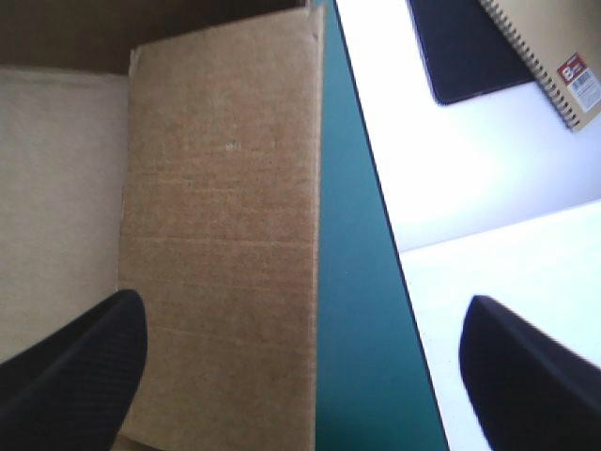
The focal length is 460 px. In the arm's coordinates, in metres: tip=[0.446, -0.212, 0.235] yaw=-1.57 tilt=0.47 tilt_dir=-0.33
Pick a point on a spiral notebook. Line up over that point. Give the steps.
Spiral notebook: at (554, 35)
Where the gripper would land: (246, 266)
Error right in the picture ~ 0.276 m
Error up in the picture ~ 0.216 m
Picture right, in the arm's axes = (cos(yaw), sin(yaw)) = (cos(-1.57), sin(-1.57)) = (0.001, -1.000)
Picture up, in the arm's axes = (-sin(yaw), cos(yaw)) = (1.000, 0.001)
Move = error right * picture right + error up * picture up = 0.276 * (0.001, -1.000) + 0.216 * (1.000, 0.001) = (0.216, -0.276) m
New position = tip + move = (0.446, -0.212) + (0.216, -0.276) = (0.662, -0.488) m
Length of the move = sqrt(0.216**2 + (-0.276)**2) = 0.350 m
Lined up already (within 0.02 m)? 0.350 >= 0.02, so no
